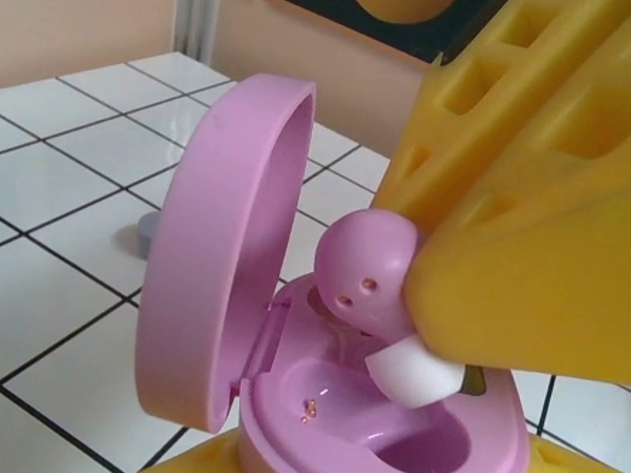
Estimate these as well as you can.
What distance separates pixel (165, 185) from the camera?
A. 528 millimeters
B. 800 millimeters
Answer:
A
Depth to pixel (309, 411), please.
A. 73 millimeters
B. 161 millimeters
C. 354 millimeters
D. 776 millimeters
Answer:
A
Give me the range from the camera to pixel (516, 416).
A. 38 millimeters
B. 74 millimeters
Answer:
B
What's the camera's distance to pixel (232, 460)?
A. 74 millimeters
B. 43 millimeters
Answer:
A
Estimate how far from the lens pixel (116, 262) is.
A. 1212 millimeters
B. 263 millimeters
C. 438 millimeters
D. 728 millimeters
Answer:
C
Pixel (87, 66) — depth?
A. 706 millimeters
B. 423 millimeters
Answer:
A
